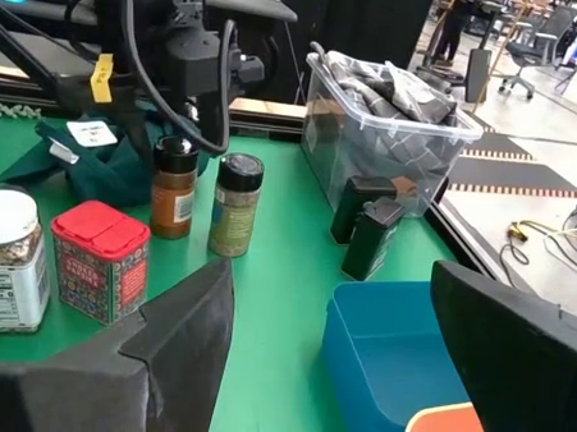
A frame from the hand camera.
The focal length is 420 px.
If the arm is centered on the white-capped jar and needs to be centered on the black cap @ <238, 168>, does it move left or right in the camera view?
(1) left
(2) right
2

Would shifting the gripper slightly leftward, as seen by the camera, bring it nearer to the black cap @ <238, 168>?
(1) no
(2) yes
2

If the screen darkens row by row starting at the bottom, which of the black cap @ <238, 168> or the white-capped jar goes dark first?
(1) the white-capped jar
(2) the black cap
1

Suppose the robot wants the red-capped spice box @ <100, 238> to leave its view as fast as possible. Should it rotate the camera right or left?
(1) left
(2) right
2

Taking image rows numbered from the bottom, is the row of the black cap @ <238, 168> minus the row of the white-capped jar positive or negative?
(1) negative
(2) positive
2

